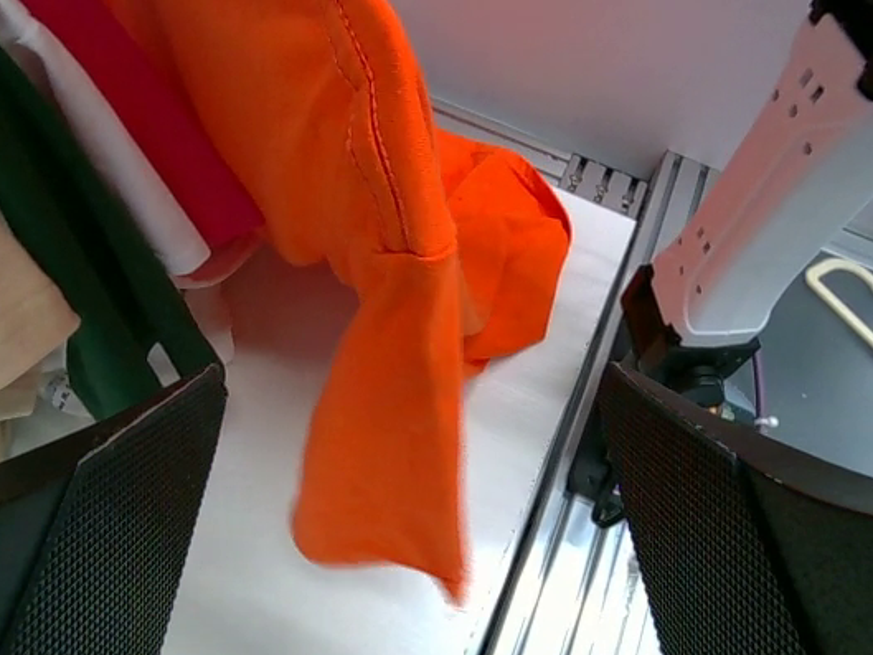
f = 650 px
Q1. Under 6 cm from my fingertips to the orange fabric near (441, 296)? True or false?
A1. true

